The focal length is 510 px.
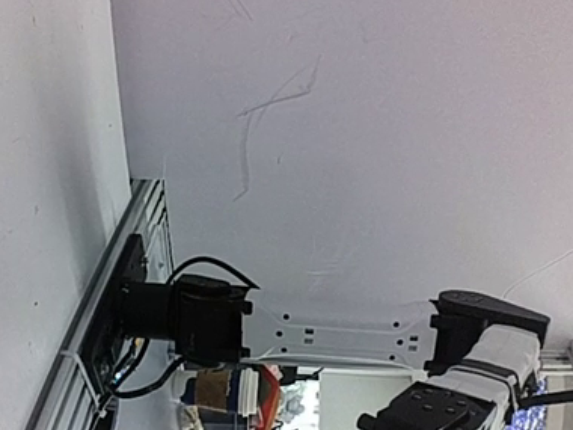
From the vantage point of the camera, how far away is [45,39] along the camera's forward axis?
364 mm

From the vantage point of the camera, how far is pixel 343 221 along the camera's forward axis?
2.266 ft

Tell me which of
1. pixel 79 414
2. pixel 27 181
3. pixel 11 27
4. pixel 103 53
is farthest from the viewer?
pixel 103 53

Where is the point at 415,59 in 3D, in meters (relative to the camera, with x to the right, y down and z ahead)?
(0.150, -0.180, 0.566)

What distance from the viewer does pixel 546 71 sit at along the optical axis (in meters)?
0.565

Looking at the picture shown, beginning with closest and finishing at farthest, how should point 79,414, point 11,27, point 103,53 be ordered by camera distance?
1. point 11,27
2. point 79,414
3. point 103,53

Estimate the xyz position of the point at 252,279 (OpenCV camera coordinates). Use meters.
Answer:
(-0.050, 0.095, 0.749)

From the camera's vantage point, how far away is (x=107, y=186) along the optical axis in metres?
0.540

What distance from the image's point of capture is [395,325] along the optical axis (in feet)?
1.611

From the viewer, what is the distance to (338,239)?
27.80 inches

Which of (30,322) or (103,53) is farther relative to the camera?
(103,53)

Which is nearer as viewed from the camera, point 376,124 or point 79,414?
point 79,414

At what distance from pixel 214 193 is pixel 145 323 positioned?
21.2 centimetres

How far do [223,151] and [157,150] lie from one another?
0.083m

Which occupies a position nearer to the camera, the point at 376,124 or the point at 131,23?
the point at 131,23

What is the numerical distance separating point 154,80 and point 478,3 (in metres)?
0.382

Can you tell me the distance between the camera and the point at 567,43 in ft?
1.780

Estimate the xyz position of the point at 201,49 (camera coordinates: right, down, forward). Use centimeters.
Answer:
(-9.3, -18.9, 55.6)

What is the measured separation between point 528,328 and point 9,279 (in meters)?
0.443

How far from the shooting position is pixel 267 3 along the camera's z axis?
532mm

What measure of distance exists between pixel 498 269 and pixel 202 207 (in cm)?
44.2

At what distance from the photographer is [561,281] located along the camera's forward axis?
74.1 cm

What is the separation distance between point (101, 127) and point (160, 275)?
26.3cm
